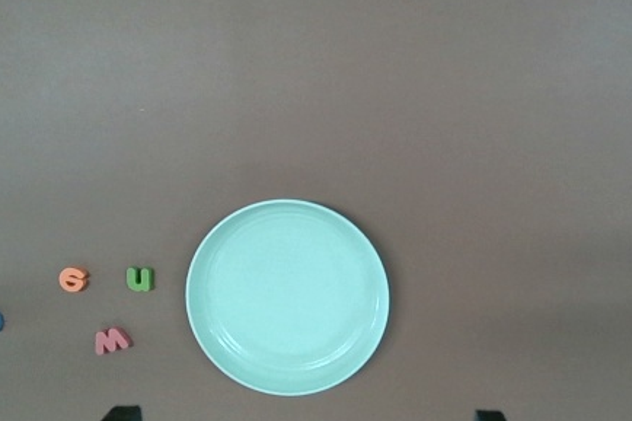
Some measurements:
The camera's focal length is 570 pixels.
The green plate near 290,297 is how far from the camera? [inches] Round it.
22 inches.
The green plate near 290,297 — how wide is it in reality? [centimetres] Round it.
20 centimetres.
